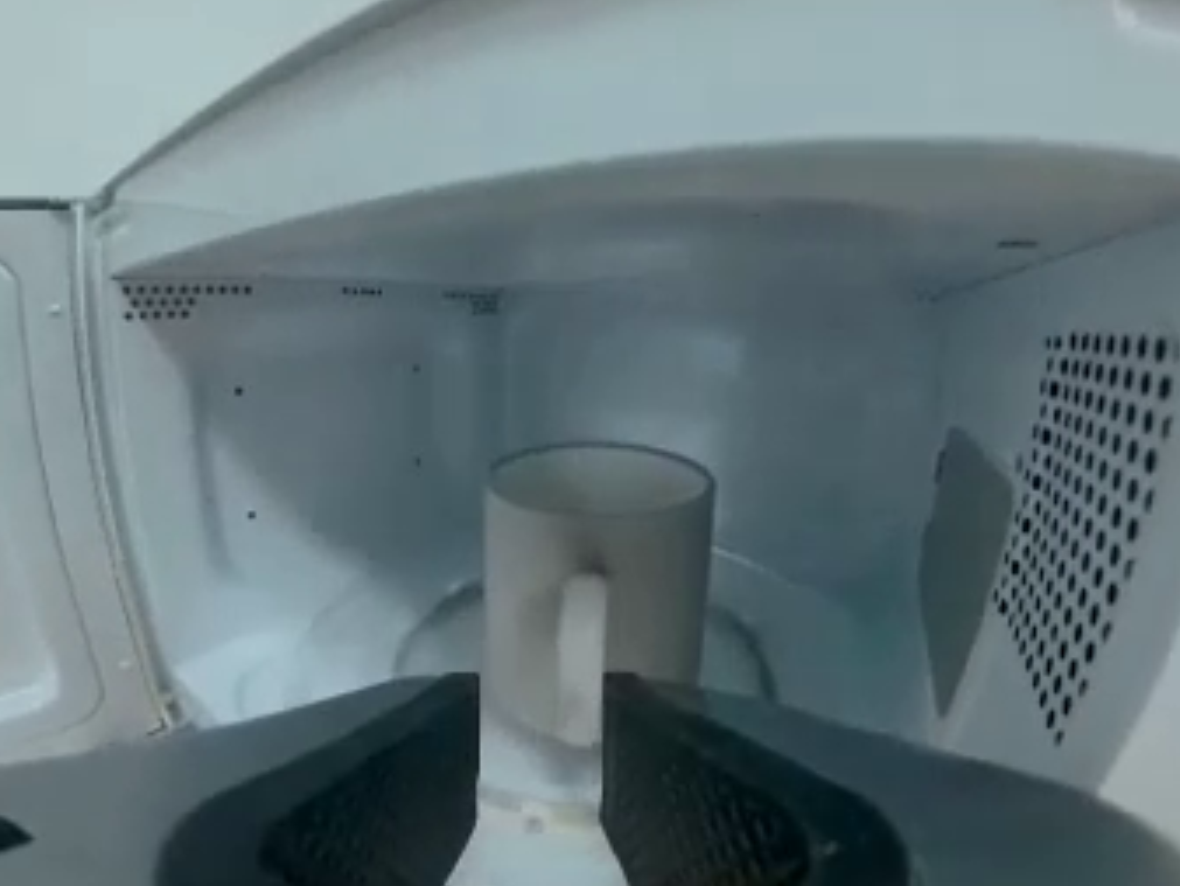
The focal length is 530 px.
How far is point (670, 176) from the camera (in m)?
0.07
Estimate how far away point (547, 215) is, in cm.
9.0
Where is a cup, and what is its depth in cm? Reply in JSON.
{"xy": [593, 534], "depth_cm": 15.0}
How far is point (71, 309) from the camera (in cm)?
16.0
